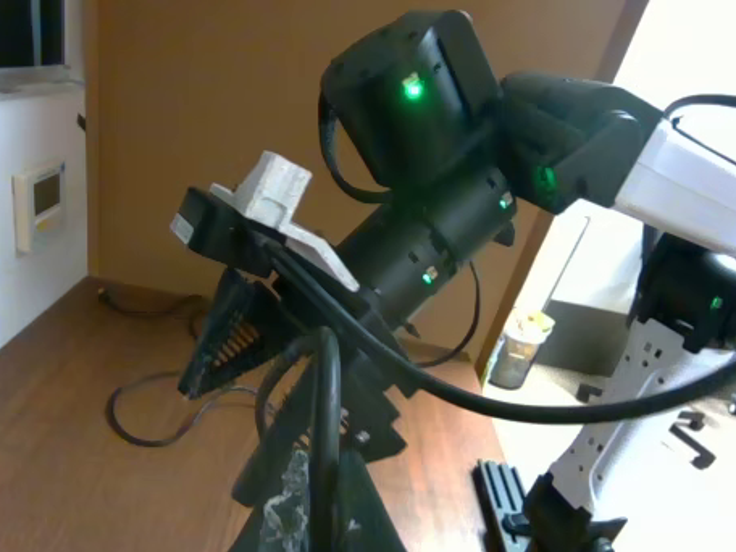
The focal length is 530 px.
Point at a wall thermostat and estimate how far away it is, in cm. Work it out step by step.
Location: (37, 186)
Endpoints: (38, 168), (38, 249)
Size in pixels = 249 - 168 = 81 px
True size: about 13.4 cm
Distance = focal length * true size / size in pixels = 530 * 13.4 / 81 = 87.7 cm
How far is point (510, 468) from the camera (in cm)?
76.2
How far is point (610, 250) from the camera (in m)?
2.625
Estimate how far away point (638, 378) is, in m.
0.449
